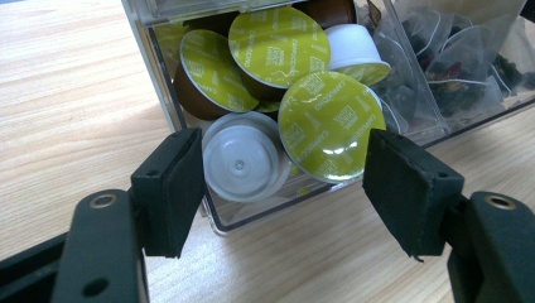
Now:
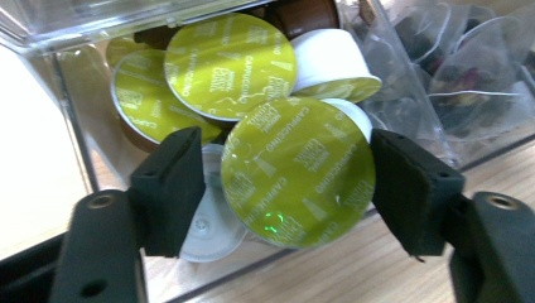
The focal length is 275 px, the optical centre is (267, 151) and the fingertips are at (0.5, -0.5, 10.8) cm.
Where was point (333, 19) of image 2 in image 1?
[351, 17]
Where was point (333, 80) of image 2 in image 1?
[356, 64]
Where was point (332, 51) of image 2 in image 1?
[354, 41]
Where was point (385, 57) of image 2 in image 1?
[388, 51]
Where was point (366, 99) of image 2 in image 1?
[374, 84]
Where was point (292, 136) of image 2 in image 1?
[333, 101]
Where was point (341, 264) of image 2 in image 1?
[347, 222]
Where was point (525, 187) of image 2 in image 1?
[489, 165]
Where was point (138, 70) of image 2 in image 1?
[197, 46]
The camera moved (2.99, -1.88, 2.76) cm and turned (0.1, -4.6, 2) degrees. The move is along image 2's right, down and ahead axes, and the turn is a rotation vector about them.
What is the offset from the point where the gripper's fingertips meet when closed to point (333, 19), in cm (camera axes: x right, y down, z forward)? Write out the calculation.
Same point in image 1: (351, 17)
Lens distortion: small
With the camera's turn undone = (351, 17) rotated by (-0.1, 4.6, -2) degrees = (371, 11)
Disparity in x = 371 - 333 = 38 px
Pixels from centre = 371 - 267 = 104 px
Depth = (focal length * move right - pixels from centre * move ahead) / disparity = (275 * 2.99 - 104 * 2.76) / 38 = (822.25 - 287.04) / 38 = 535.21 / 38 = 14.1 cm
Right of the camera = (x - centre x) * depth / focal length = (333 - 267) * 14.1 / 275 = 3.4 cm
Down from the camera = (y - centre y) * depth / focal length = (19 - 151) * 14.1 / 275 = -6.8 cm
Offset = (right, down, depth) - fingertips = (3.4, -6.8, 14.1) - (0.5, -0.5, 10.8) = (2.9, -6.3, 3.3) cm
Would closing now pinch that exact spot? no
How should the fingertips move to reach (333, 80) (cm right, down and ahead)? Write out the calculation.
Same point in image 1: (356, 64)
Lens distortion: small
With the camera's turn undone = (356, 64) rotated by (-0.1, 4.6, -2) degrees = (378, 58)
Disparity in x = 378 - 333 = 45 px
Pixels from centre = 378 - 267 = 111 px
Depth = (focal length * move right - pixels from centre * move ahead) / disparity = (275 * 2.99 - 111 * 2.76) / 45 = (822.25 - 306.36) / 45 = 515.89 / 45 = 11.5 cm
Right of the camera = (x - centre x) * depth / focal length = (333 - 267) * 11.5 / 275 = 2.8 cm
Down from the camera = (y - centre y) * depth / focal length = (80 - 151) * 11.5 / 275 = -3.0 cm
Offset = (right, down, depth) - fingertips = (2.8, -3.0, 11.5) - (0.5, -0.5, 10.8) = (2.3, -2.5, 0.7) cm
Would closing now pinch that exact spot? no
